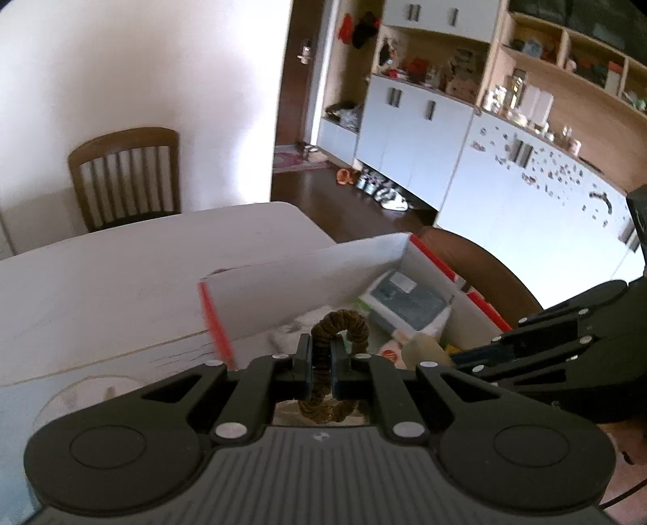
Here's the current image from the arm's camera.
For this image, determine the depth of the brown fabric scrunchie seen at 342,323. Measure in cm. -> Estimated at 15.1cm.
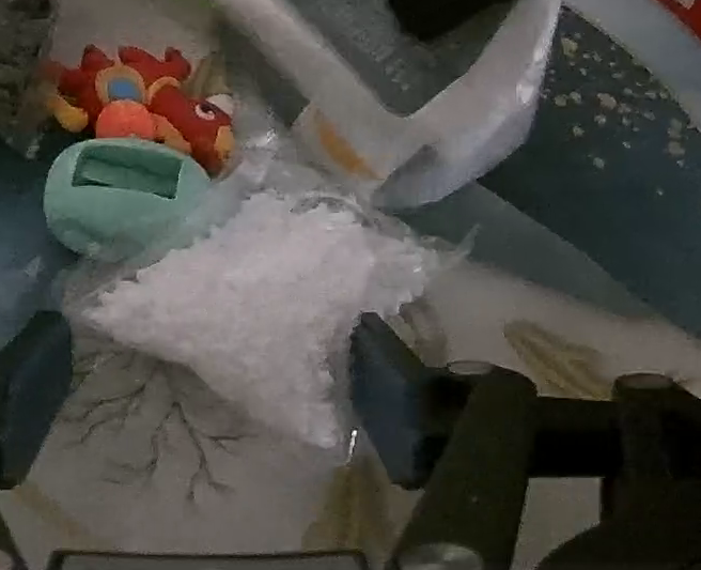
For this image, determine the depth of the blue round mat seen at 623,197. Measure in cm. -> Estimated at 22.7cm.
